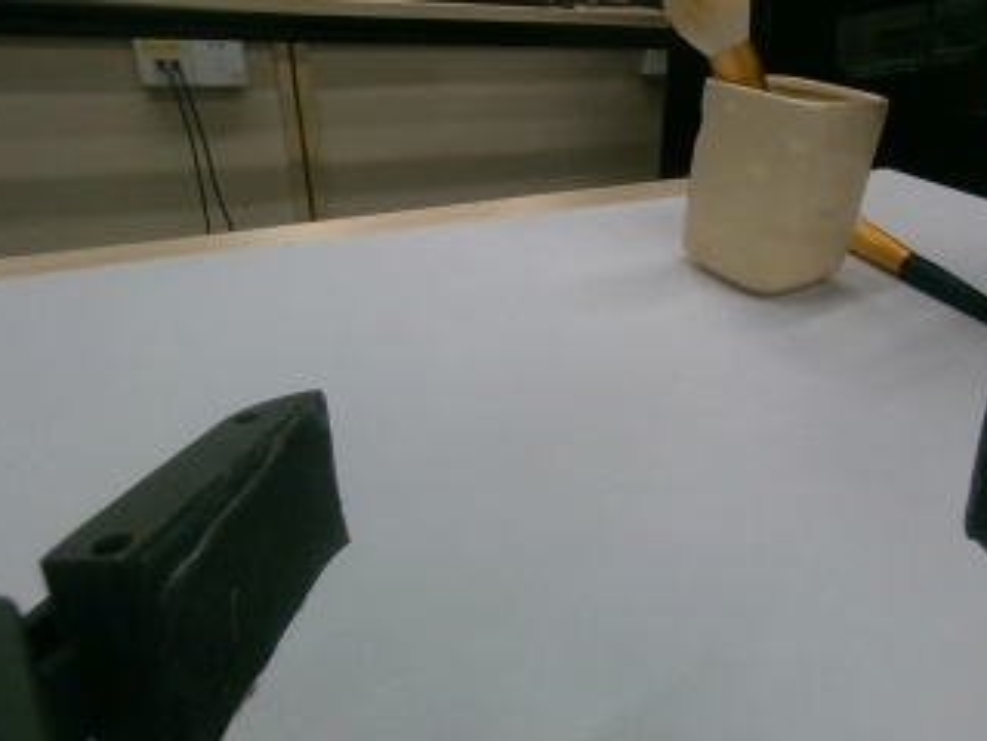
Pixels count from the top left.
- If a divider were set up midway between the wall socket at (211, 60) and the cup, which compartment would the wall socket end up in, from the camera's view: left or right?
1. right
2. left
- 2
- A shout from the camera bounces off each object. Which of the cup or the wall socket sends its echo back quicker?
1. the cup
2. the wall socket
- 1
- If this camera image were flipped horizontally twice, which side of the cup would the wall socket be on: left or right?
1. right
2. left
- 2
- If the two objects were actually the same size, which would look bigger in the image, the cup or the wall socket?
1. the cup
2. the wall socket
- 1
